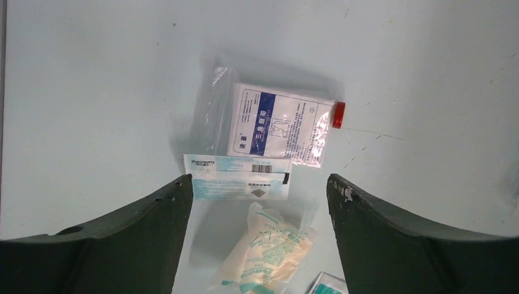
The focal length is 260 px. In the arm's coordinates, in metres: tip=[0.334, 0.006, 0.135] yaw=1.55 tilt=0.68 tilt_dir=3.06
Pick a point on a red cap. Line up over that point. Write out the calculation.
Red cap: at (341, 105)
Going straight down, the gripper lands at: (254, 148)
Gap right in the image ≈ 0.083 m
Gap up in the image ≈ 0.039 m
Image right, in the arm's axes = (cos(yaw), sin(yaw)) = (cos(1.55), sin(1.55)) = (0.021, 1.000)
Image up, in the arm's axes = (-sin(yaw), cos(yaw)) = (-1.000, 0.021)
Move = gap right × image right + gap up × image up = 0.083 × (0.021, 1.000) + 0.039 × (-1.000, 0.021) = (-0.037, 0.084) m
Target = tip + move = (0.334, 0.006) + (-0.037, 0.084) = (0.297, 0.090) m
Distance to move = √((-0.037)² + 0.084²) = 0.092 m
Lined up already (within 0.02 m)? 0.092 ≥ 0.02, so no
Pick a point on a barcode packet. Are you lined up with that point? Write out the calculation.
Barcode packet: at (231, 177)
Going straight down, the gripper lands at: (254, 148)
Gap right in the image ≈ -0.023 m
Gap up in the image ≈ -0.032 m
Image right, in the arm's axes = (cos(yaw), sin(yaw)) = (cos(1.55), sin(1.55)) = (0.021, 1.000)
Image up, in the arm's axes = (-sin(yaw), cos(yaw)) = (-1.000, 0.021)
Move = gap right × image right + gap up × image up = -0.023 × (0.021, 1.000) + (-0.032) × (-1.000, 0.021) = (0.032, -0.024) m
Target = tip + move = (0.334, 0.006) + (0.032, -0.024) = (0.366, -0.018) m
Distance to move = √(0.032² + (-0.024)²) = 0.040 m
Lined up (within 0.02 m)? 0.040 ≥ 0.02, so no
